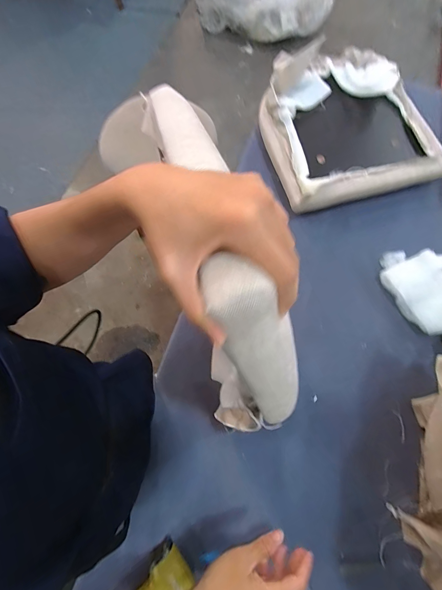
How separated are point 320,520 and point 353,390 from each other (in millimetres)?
263

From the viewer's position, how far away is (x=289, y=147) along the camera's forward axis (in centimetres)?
78.5

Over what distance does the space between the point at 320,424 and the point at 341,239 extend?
46.1cm

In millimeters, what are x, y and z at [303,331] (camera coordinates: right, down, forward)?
(196, 85, 711)

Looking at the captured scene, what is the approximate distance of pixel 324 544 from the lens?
59.7 cm

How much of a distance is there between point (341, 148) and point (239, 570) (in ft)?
3.066

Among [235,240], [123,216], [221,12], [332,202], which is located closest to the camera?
[235,240]

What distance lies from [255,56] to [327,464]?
253.8 centimetres

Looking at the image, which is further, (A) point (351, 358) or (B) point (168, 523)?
(A) point (351, 358)

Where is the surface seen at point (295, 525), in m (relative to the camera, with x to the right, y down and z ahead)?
(0.147, 0.454, 0.605)

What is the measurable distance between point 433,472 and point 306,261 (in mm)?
491

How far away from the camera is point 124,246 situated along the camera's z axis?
1.619 meters

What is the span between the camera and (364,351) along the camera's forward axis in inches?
28.06

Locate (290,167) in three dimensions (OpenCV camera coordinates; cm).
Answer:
(18.3, -33.8, 78.2)

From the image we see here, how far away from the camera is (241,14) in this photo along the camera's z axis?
1.969 metres

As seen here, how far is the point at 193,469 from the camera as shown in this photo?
2.046 ft

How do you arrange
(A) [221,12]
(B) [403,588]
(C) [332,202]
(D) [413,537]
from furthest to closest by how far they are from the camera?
(A) [221,12] > (C) [332,202] > (B) [403,588] > (D) [413,537]

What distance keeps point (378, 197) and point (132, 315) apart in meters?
1.179

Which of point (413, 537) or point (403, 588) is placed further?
point (403, 588)

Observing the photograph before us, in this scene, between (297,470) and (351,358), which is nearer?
(297,470)

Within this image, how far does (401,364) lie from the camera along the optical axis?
27.29 inches

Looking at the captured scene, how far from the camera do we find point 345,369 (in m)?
0.693

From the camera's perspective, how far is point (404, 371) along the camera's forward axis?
2.248 ft
